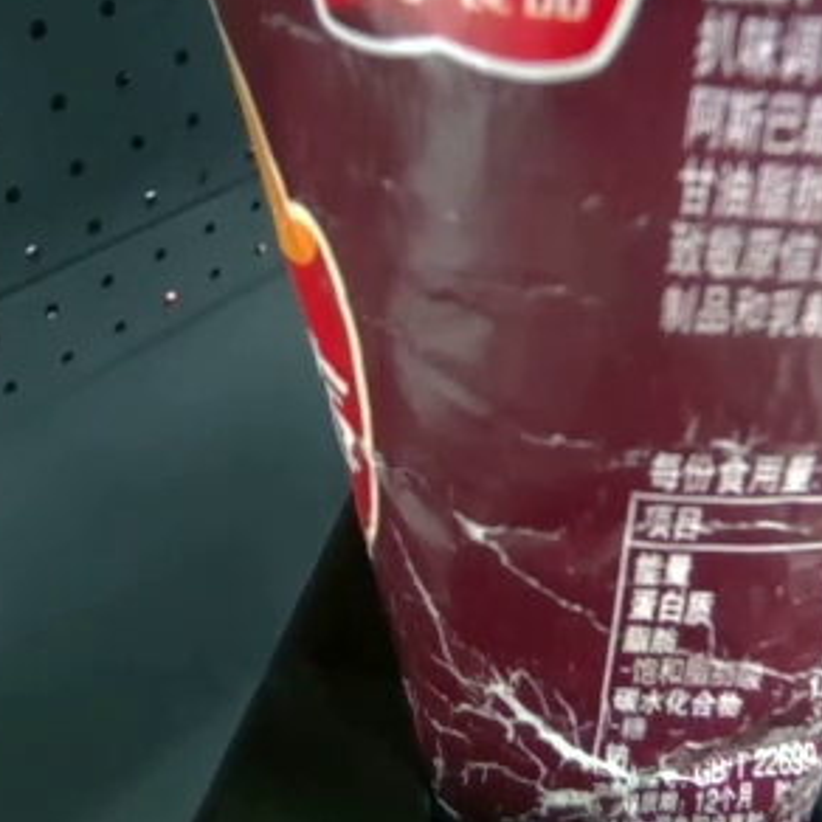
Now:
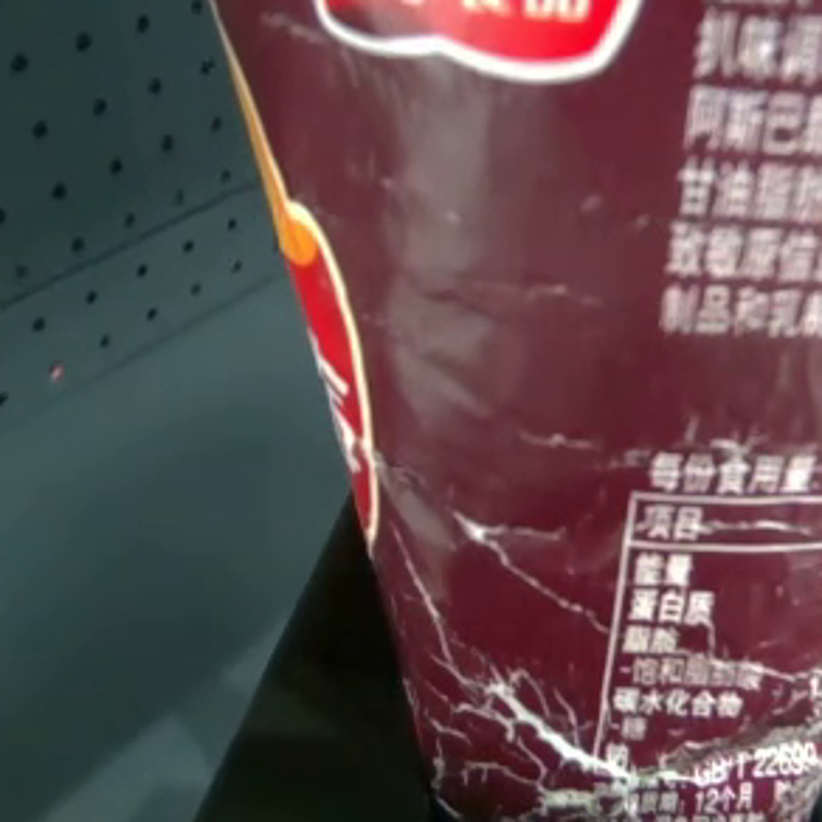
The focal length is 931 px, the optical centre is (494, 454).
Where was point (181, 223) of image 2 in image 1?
[203, 205]
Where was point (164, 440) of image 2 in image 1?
[178, 433]
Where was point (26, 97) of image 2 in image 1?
[44, 68]
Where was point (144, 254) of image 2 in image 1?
[164, 237]
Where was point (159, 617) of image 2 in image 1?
[175, 625]
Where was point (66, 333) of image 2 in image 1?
[78, 319]
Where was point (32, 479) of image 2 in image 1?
[40, 473]
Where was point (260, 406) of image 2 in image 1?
[278, 398]
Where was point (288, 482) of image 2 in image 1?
[308, 481]
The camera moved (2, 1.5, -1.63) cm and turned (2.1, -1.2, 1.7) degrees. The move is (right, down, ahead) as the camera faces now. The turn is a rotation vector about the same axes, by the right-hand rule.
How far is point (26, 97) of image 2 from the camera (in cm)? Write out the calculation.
In image 1: (44, 68)
Lens distortion: small
Without the rotation = (44, 68) rotated by (-2.1, 1.2, -1.7) degrees = (63, 124)
Parallax in x = 63 - 26 = 37 px
Pixels from centre = 63 - 494 = -431 px
Depth = (focal length * move right - pixels from centre * move ahead) / parallax = (931 * 2 - (-431) * (-1.63)) / 37 = (1862 - 702.53) / 37 = 1159.47 / 37 = 31.3 cm
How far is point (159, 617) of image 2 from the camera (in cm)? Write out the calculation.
In image 1: (175, 625)
Lens distortion: small
Without the rotation = (175, 625) rotated by (-2.1, 1.2, -1.7) degrees = (200, 668)
Parallax in y = 668 - 617 = 51 px
Pixels from centre = 668 - 454 = 214 px
Depth = (focal length * move down - pixels from centre * move ahead) / parallax = (931 * 1.5 - 214 * (-1.63)) / 51 = (1396.5 - (-348.82)) / 51 = 1745.32 / 51 = 34.2 cm
